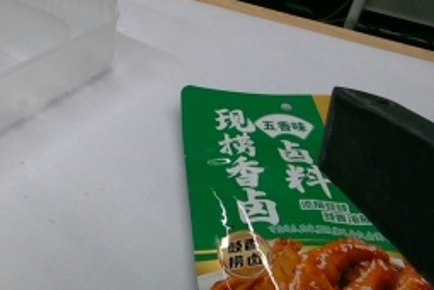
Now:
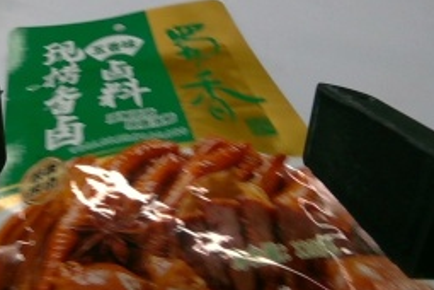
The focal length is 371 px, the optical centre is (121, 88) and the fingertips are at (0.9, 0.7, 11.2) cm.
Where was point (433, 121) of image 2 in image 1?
out of view
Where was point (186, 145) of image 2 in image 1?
[394, 255]
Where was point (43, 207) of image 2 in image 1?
[251, 283]
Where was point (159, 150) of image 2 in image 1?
[364, 253]
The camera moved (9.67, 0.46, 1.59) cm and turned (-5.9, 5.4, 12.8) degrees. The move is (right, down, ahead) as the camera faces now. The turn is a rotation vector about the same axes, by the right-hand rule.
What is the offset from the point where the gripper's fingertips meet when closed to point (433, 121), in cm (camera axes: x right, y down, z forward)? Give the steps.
Match in image 1: out of view, so can't triangulate
Depth ≈ 19.0 cm
Right of the camera = (x - centre x) * depth / focal length = (433 - 121) * 19.0 / 371 = 16.0 cm
Down from the camera = (y - centre y) * depth / focal length = (121 - 88) * 19.0 / 371 = 1.7 cm
Offset = (right, down, depth) - fingertips = (16.0, 1.7, 19.0) - (0.9, 0.7, 11.2) = (15.1, 1.0, 7.8) cm
Between the fingers? no
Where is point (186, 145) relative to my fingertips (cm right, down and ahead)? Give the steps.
Match in image 1: (394, 255)
Lens distortion: small
With the camera's turn undone = (394, 255) rotated by (5.9, -5.4, -12.8) degrees = (359, 148)
Parallax in x = 359 - 186 = 173 px
Pixels from centre = 359 - 121 = 238 px
Depth = (focal length * move right - pixels from centre * move ahead) / parallax = (371 * 9.67 - 238 * 1.59) / 173 = (3587.57 - 378.42) / 173 = 3209.15 / 173 = 18.6 cm
Right of the camera = (x - centre x) * depth / focal length = (186 - 121) * 18.6 / 371 = 3.3 cm
Down from the camera = (y - centre y) * depth / focal length = (145 - 88) * 18.6 / 371 = 2.9 cm
Offset = (right, down, depth) - fingertips = (3.3, 2.9, 18.6) - (0.9, 0.7, 11.2) = (2.4, 2.2, 7.4) cm
Between the fingers? no
